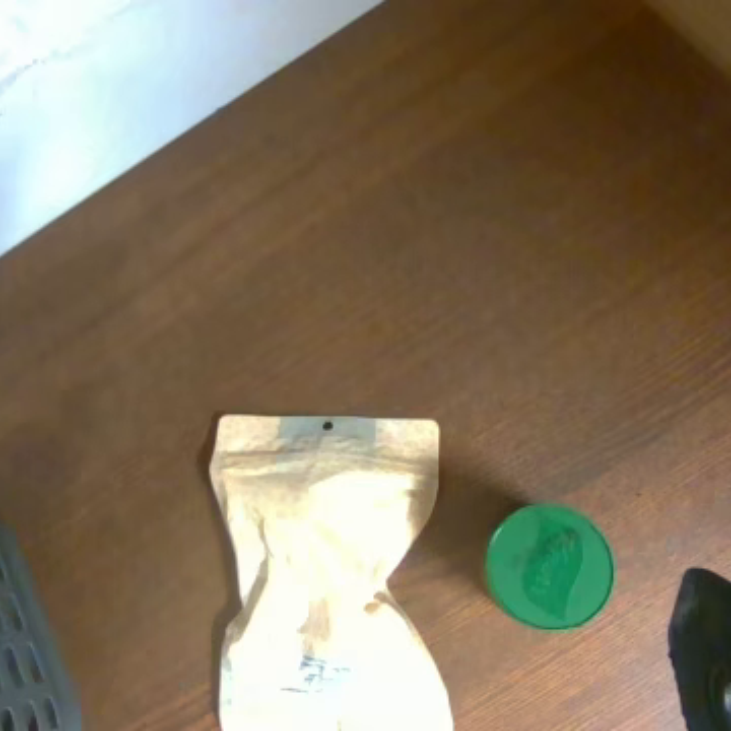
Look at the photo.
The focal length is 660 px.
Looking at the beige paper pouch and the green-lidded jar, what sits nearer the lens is the green-lidded jar.
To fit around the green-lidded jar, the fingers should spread 6.5 centimeters.
